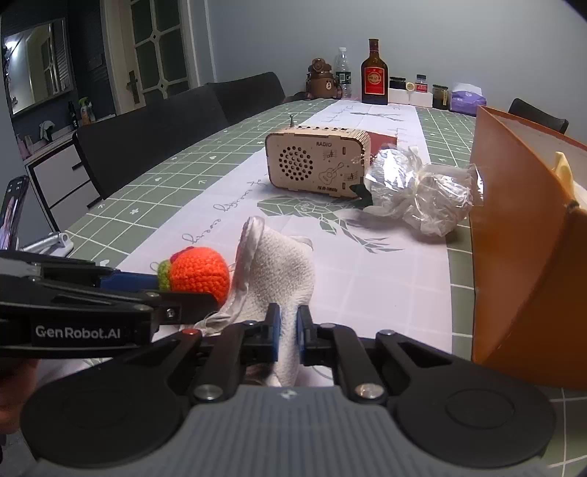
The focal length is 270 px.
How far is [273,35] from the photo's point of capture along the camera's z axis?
96.1cm

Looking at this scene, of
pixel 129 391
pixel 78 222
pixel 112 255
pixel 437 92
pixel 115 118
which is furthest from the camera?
pixel 437 92

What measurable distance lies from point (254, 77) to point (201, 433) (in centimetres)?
102.9

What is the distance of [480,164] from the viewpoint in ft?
0.76

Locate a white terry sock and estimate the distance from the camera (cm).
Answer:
[282,257], 15.2 cm

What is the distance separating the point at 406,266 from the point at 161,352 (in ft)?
0.64

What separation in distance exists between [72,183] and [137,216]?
5.445ft

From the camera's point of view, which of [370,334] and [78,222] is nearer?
[370,334]

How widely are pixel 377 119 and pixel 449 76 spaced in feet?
1.82

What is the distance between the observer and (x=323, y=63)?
0.92 m

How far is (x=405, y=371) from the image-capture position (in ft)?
0.21

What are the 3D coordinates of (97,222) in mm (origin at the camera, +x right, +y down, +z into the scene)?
(-276, -35, 324)

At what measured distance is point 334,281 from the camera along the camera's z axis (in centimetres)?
20.8

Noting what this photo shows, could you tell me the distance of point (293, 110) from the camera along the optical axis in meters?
0.79

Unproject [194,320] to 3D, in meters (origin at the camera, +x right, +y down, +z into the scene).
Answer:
(-0.054, 0.042, 0.148)

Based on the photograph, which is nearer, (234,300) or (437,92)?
(234,300)

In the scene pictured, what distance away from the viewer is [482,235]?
7.62 inches

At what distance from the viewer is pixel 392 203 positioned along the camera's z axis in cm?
24.1
